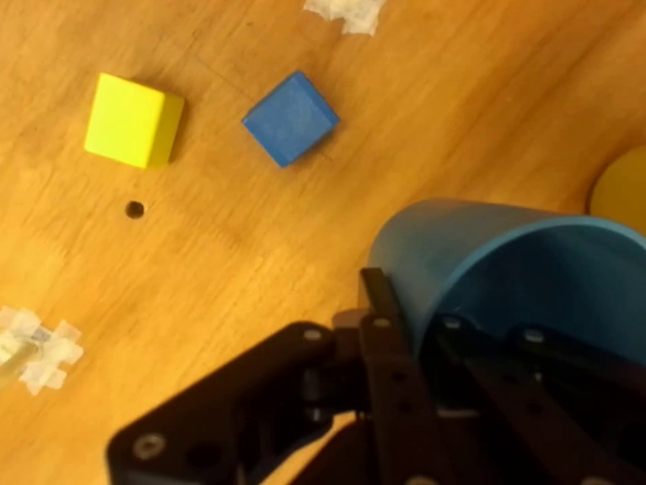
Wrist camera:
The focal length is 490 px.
[request] What is the depth value of the surface at (523,156)? No need to be exact.
[reply] 26 centimetres
[request] Could you estimate how far the surface at (621,329) is from the camera? No need to be exact.
[reply] 15 centimetres
[request] camera to the surface at (156,294) distance pls
No need to be exact.
[reply] 26 centimetres
[request] The surface at (234,442) or the surface at (441,67), farther from camera?
[reply] The surface at (441,67)
[request] Is the surface at (133,316) more than 40 centimetres from where the picture was taken?
[reply] No
[request] In this picture, how far from the camera is the surface at (83,392)? No need to be exact.
[reply] 27 centimetres
